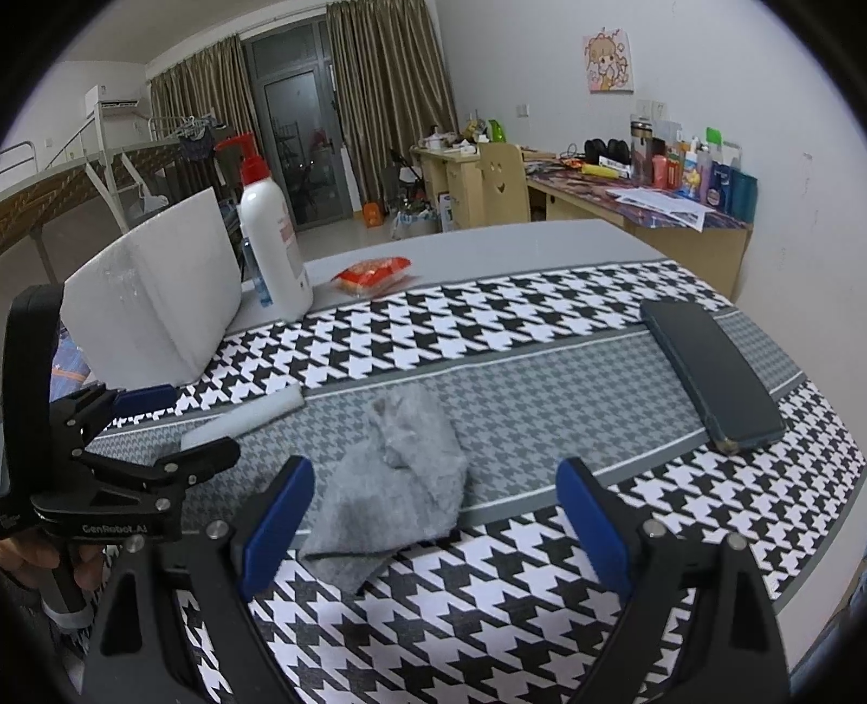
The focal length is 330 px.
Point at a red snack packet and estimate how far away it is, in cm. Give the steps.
Location: (368, 277)
Endpoints: (343, 290), (407, 259)
Span in the image = √((407 − 343)² + (290 − 259)²) = 71 px
True span ≈ 7.5 cm
Depth = focal length × true span / span in the image = 330 × 7.5 / 71 = 34.9 cm
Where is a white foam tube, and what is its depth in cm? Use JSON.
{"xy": [260, 411], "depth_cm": 21.4}
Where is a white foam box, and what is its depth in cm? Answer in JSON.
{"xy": [157, 333], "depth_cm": 22.2}
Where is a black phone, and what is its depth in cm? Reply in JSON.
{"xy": [718, 392], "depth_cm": 16.3}
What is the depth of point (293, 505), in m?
0.094
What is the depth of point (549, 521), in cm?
14.2
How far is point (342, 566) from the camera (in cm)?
12.5
